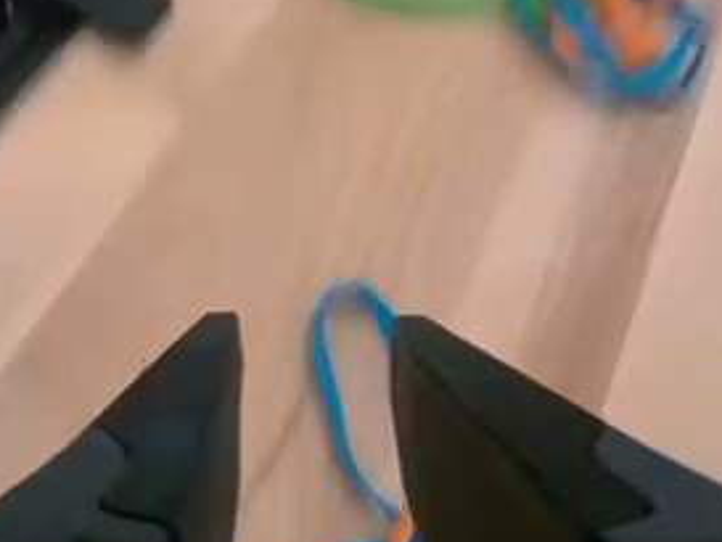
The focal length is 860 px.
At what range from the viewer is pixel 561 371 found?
0.246 metres

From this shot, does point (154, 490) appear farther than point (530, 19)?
No

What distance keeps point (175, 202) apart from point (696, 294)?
15.4 centimetres

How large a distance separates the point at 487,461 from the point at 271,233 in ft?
0.550

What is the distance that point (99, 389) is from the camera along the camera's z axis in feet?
0.687

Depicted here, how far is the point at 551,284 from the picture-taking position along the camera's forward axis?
25.8 centimetres

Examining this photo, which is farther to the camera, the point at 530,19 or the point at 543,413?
the point at 530,19

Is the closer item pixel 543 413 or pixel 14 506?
pixel 14 506

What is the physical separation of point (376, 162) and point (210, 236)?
2.26 inches

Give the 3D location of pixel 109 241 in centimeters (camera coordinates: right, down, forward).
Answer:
(-6.8, -0.8, 22.7)

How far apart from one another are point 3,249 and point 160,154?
5.2 cm

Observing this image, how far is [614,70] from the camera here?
0.953 feet

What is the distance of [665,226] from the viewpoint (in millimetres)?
278

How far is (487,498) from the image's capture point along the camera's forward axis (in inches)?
3.14

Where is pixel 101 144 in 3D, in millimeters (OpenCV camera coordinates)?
(-75, -36, 239)

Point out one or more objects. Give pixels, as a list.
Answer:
- blue band [355, 421]

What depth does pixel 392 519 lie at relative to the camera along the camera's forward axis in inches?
8.48

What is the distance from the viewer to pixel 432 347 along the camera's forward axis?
0.328ft
